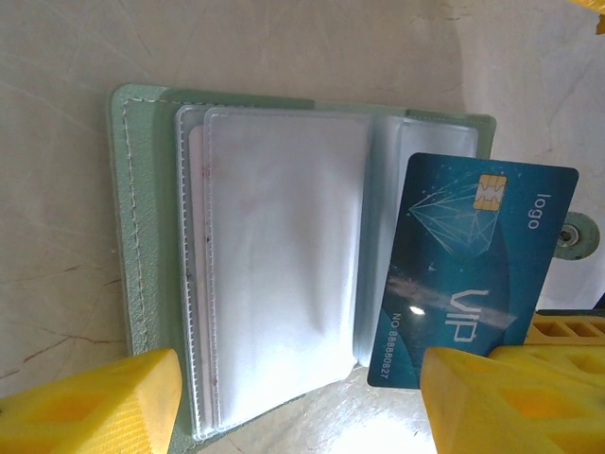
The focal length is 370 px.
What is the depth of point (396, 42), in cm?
13.3
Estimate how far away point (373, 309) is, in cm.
14.1
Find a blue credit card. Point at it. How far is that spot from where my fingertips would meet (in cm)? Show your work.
Where the fingertips would meet: pixel (300, 368), depth ≈ 9.3 cm
Blue credit card: pixel (479, 222), depth ≈ 11.6 cm
Ahead = object depth − fingertip depth = 11.6 − 9.3 = 2.3 cm
Right of the fingertips ≈ 5.7 cm
Down from the fingertips ≈ -3.7 cm
Distance = √(ahead² + right² + down²) = √(2.3² + 5.7² + (-3.7)²) = 7.2 cm
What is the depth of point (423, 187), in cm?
11.3
